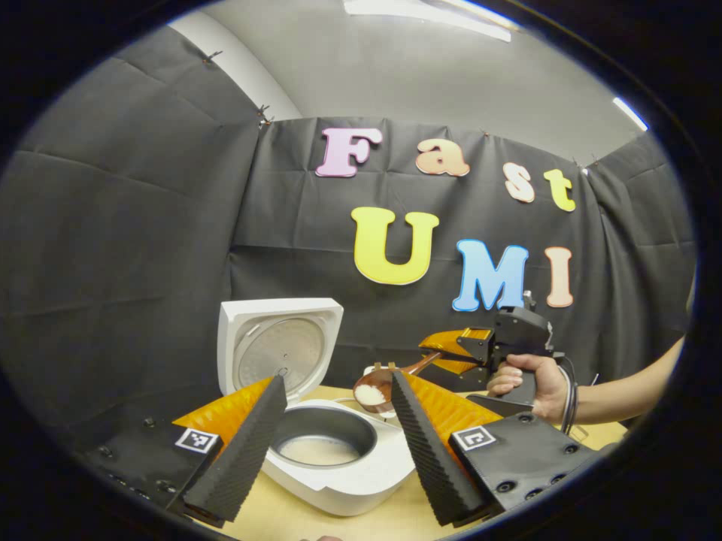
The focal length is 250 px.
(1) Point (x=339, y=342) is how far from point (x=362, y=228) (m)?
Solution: 0.517
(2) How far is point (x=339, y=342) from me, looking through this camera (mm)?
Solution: 893
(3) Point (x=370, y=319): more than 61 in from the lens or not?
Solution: No.
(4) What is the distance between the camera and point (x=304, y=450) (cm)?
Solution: 37.1
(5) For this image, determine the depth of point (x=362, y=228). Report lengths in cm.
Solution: 94.4
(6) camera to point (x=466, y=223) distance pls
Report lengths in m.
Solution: 0.936
